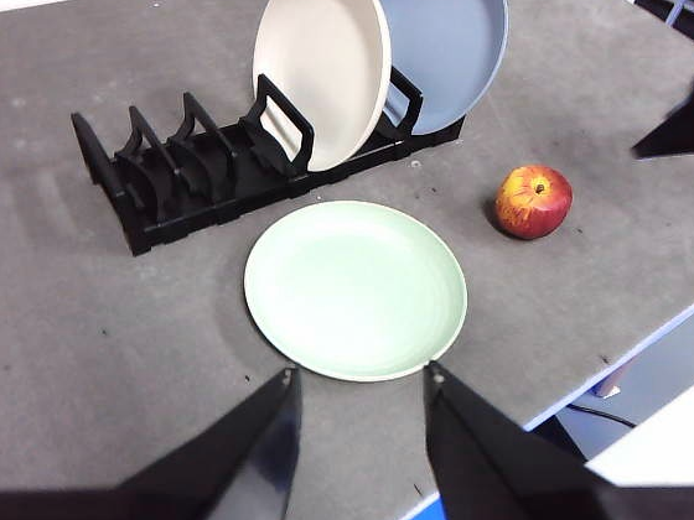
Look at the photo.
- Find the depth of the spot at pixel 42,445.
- ~413 millimetres
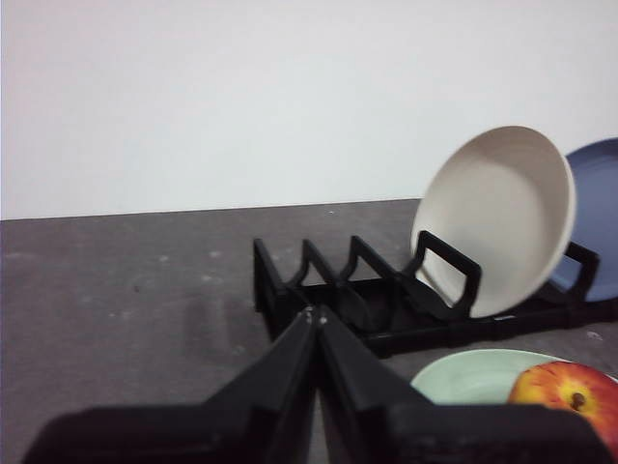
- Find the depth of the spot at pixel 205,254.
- ~589 millimetres
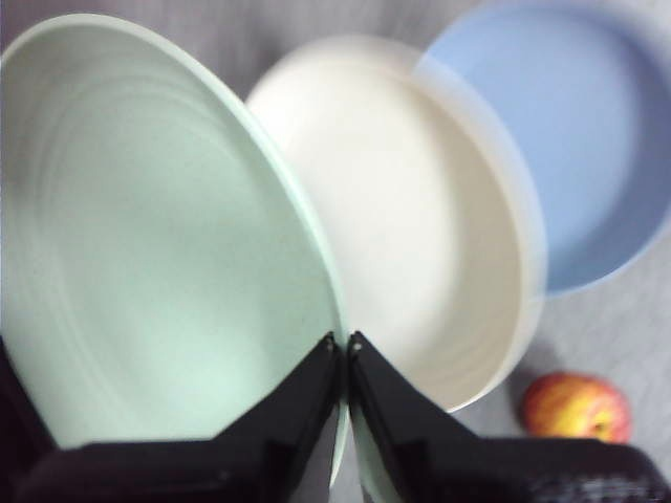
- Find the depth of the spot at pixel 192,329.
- ~180 millimetres
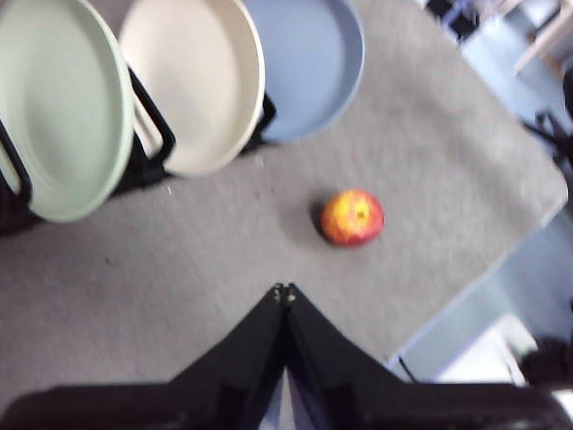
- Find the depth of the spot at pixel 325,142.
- ~648 millimetres
